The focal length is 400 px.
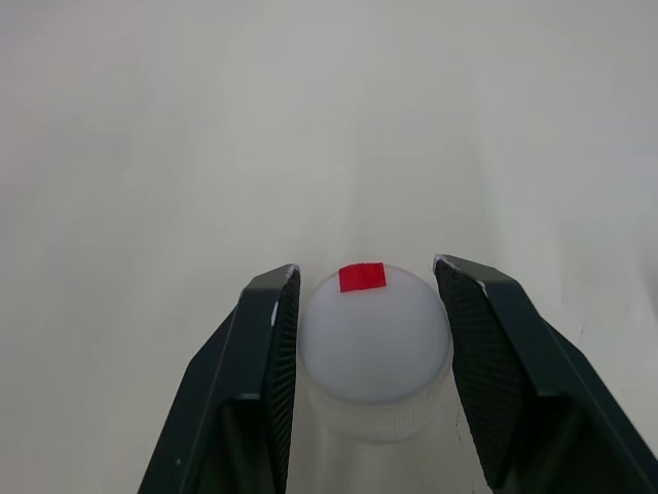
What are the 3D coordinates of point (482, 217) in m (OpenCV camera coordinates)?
(0.053, -0.009, 0.139)

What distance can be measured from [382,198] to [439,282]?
0.169ft

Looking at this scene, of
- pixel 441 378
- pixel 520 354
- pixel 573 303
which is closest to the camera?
pixel 520 354

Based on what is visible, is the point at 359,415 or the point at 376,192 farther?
the point at 376,192

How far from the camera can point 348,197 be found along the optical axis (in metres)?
0.146

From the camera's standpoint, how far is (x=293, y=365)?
0.279ft

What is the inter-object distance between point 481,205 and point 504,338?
0.290ft

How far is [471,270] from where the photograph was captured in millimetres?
86

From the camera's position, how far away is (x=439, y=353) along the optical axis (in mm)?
81

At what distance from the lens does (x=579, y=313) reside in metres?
0.120

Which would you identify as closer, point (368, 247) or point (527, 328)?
point (527, 328)

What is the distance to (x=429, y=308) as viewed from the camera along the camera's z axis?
0.086m

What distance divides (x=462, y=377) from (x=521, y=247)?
65mm

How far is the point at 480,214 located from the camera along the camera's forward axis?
0.140m

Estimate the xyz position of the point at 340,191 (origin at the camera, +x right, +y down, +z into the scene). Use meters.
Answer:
(0.005, -0.019, 0.147)

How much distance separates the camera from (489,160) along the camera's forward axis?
155mm

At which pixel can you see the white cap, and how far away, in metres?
(375, 351), 0.080 metres

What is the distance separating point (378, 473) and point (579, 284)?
0.276 feet
